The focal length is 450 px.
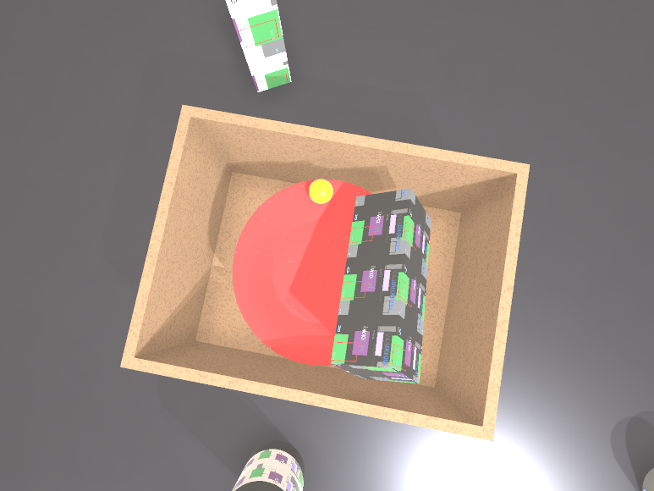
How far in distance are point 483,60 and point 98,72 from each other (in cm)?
65.1

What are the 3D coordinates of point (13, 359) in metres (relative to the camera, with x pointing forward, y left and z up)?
(0.693, 0.491, -0.179)

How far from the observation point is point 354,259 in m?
0.493

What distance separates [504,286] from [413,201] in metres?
0.134

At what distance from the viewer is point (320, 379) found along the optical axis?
1.830 feet

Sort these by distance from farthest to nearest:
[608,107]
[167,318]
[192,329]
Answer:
[608,107], [192,329], [167,318]

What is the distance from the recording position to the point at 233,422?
677mm

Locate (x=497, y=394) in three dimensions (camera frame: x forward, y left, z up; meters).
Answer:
(0.467, -0.179, -0.156)

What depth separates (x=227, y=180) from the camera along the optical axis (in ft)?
2.313

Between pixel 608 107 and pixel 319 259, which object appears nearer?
pixel 319 259

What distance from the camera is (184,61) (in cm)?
75.5

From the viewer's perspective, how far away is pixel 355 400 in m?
0.471

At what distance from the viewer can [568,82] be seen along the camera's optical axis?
74.3cm

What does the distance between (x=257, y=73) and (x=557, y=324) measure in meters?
0.605

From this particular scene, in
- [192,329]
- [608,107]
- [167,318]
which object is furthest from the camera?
[608,107]

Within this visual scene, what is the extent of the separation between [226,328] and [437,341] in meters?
0.328

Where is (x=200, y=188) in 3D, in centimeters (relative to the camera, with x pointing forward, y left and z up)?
(59.0, 16.8, 7.6)

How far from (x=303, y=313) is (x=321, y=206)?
13.9 cm

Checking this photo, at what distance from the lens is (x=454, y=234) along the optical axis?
709mm

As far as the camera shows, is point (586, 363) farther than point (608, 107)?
No

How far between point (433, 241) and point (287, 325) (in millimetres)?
284

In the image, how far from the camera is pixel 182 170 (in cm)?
51.5
